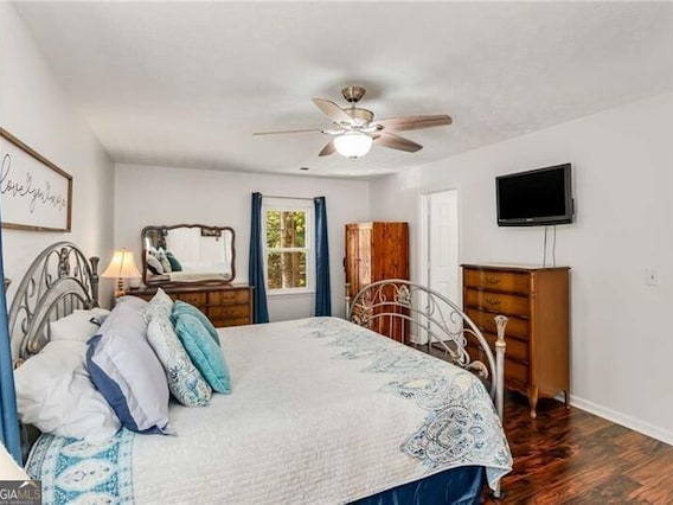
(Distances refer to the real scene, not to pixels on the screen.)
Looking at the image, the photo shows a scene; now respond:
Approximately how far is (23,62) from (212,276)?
3.66 meters

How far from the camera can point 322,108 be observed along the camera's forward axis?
219 centimetres

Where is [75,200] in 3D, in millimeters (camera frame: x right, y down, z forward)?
(-1791, -354, 2792)

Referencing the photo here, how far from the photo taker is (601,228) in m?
3.10

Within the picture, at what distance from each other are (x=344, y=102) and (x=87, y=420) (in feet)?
7.51

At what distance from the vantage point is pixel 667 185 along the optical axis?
2681mm

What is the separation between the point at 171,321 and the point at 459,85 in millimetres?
2202

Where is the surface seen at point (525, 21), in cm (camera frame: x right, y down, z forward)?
(86, -104, 179)

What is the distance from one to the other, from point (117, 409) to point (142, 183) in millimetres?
4081

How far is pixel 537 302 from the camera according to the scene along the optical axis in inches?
122

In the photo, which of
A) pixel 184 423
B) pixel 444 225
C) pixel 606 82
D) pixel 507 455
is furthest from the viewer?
pixel 444 225

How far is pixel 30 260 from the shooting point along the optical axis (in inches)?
75.9

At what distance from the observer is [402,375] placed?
2064 mm

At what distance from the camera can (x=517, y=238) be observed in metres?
3.82

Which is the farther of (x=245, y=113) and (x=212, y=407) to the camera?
(x=245, y=113)

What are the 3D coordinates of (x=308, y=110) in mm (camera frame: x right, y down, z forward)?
(-201, -1033, 2919)

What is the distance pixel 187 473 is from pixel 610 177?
133 inches

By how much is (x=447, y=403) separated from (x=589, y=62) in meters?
2.01

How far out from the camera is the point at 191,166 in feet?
16.4

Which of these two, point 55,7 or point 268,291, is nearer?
point 55,7

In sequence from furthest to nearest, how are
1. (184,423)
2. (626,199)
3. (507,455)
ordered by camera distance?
(626,199), (507,455), (184,423)

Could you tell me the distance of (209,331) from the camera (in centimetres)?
235
